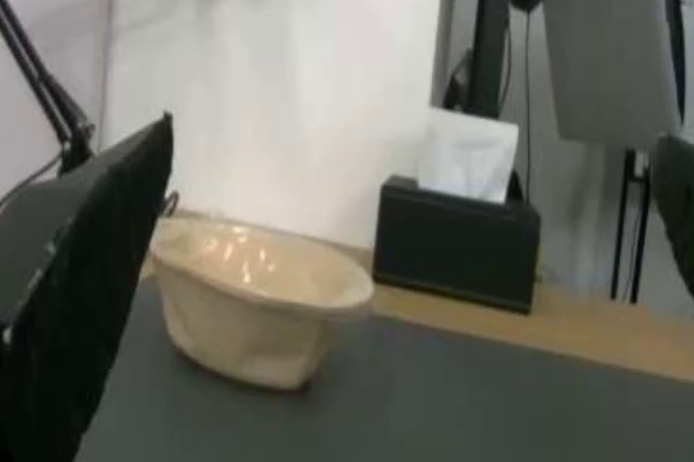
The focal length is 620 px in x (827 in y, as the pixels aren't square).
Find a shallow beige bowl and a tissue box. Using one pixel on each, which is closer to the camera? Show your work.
Shallow beige bowl: at (254, 299), depth: about 43.4 cm
Tissue box: at (446, 245), depth: about 77.3 cm
Depths: 43.4 < 77.3
Closer: shallow beige bowl
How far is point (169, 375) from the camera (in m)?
0.471
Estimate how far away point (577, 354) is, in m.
0.652
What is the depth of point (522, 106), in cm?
306.1
